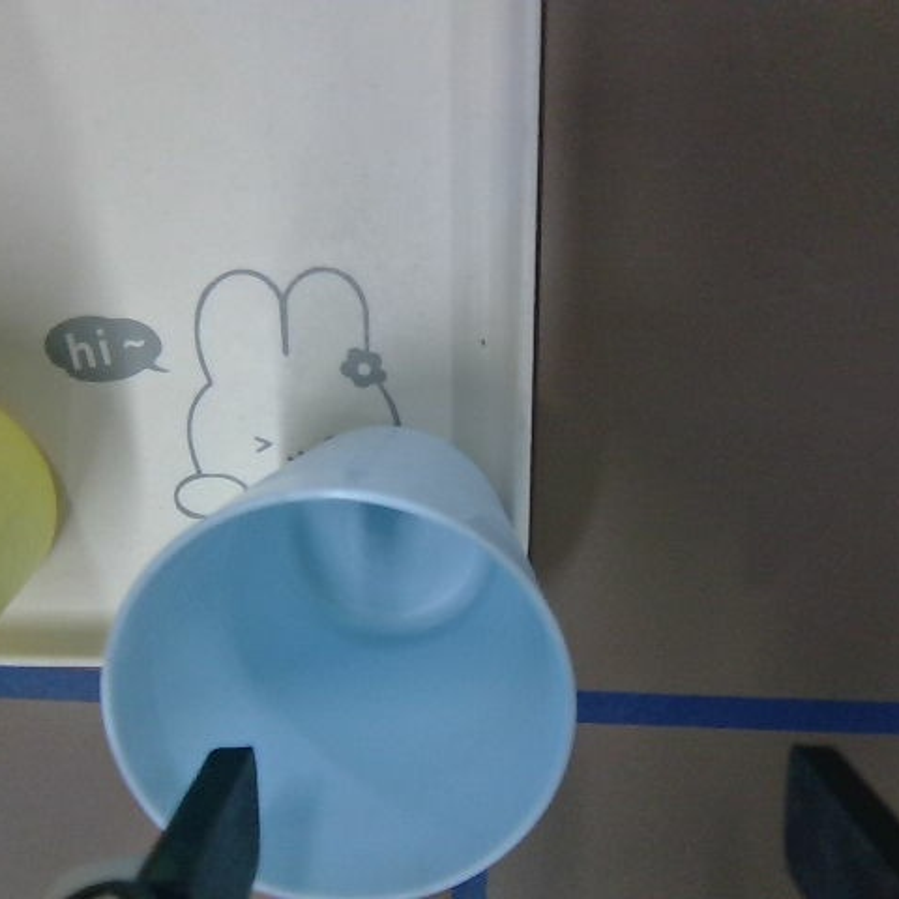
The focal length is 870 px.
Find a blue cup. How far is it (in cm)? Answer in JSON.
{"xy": [353, 626], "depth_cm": 21.6}
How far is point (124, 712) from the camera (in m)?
0.142
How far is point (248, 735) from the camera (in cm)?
17.2
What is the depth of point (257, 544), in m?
0.198
